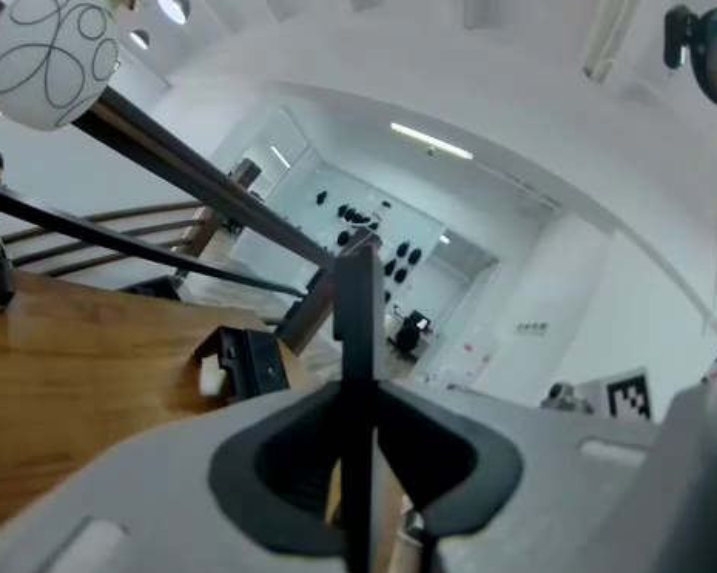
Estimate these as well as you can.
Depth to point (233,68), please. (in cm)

237.1

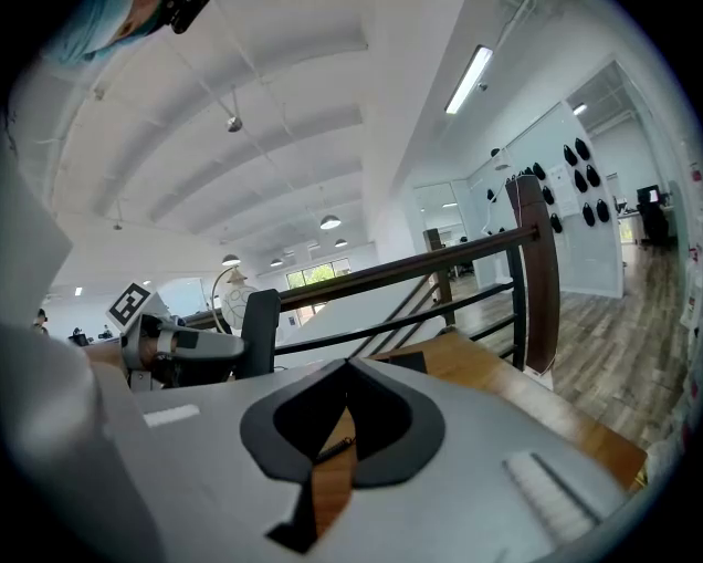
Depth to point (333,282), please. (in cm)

63.4

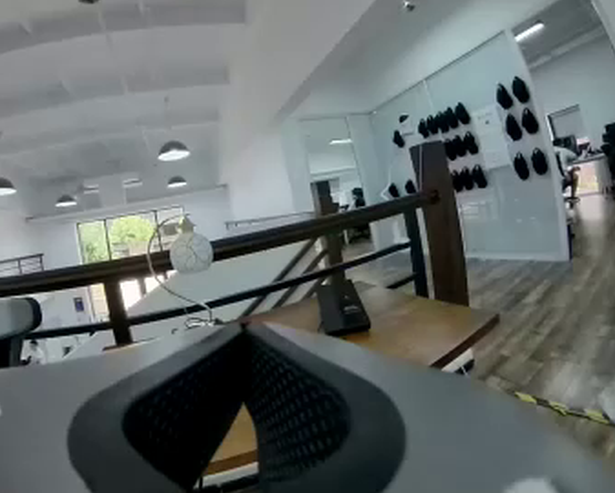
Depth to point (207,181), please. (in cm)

596.2

